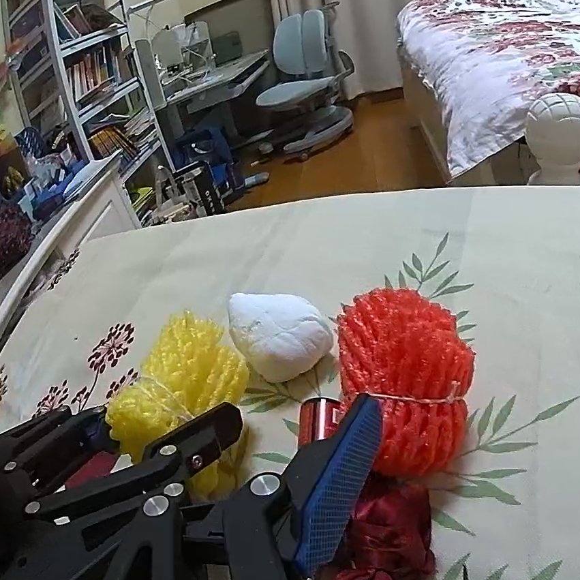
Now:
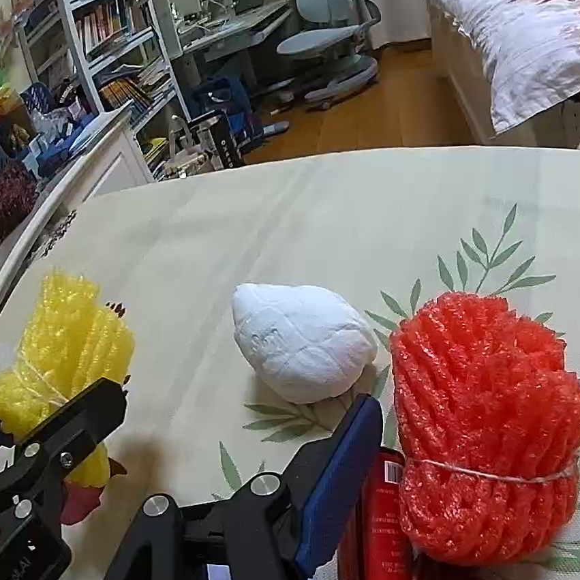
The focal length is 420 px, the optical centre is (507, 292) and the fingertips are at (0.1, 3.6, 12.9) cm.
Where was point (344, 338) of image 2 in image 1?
[307, 326]
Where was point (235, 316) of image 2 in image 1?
[230, 316]
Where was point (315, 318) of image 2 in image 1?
[287, 314]
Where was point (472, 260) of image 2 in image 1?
[410, 276]
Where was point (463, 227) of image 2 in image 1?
[405, 252]
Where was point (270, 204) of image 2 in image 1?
[254, 242]
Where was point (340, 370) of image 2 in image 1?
[305, 350]
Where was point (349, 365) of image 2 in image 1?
[312, 347]
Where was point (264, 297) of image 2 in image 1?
[251, 301]
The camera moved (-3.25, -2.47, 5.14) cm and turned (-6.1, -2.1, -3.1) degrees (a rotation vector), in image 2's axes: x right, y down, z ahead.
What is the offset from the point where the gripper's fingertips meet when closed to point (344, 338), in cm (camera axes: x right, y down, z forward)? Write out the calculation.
In image 1: (307, 326)
Lens distortion: significant, but it mostly cancels in the depth
Corrected for the turn = (307, 326) rotated by (6.1, 2.1, 3.1) degrees = (326, 271)
Parallax in y = 271 - 338 = -67 px
Pixels from centre = 271 - 292 = -21 px
Depth = (focal length · move down - pixels from centre · move ahead) / parallax = (420 · (-2.47) - (-21) · 5.14) / (-67) = (-1037.4 - (-107.94)) / (-67) = -929.46 / (-67) = 13.9 cm
Right of the camera ≈ -5.7 cm
Down from the camera ≈ 1.6 cm
Offset = (right, down, depth) - fingertips = (-5.7, 1.6, 13.9) - (0.1, 3.6, 12.9) = (-5.8, -2.0, 1.0) cm
Would the fingertips close on that exact spot? no
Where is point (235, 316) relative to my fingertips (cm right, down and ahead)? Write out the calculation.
In image 1: (230, 316)
Lens distortion: significant, but it mostly cancels in the depth
Corrected for the turn = (230, 316) rotated by (6.1, 2.1, 3.1) degrees = (252, 257)
Parallax in y = 257 - 316 = -59 px
Pixels from centre = 257 - 292 = -35 px
Depth = (focal length · move down - pixels from centre · move ahead) / parallax = (420 · (-2.47) - (-35) · 5.14) / (-59) = (-1037.4 - (-179.9)) / (-59) = -857.5 / (-59) = 14.5 cm
Right of the camera ≈ -11.1 cm
Down from the camera ≈ 1.0 cm
Offset = (right, down, depth) - fingertips = (-11.1, 1.0, 14.5) - (0.1, 3.6, 12.9) = (-11.2, -2.6, 1.6) cm
Would the fingertips close on that exact spot? no
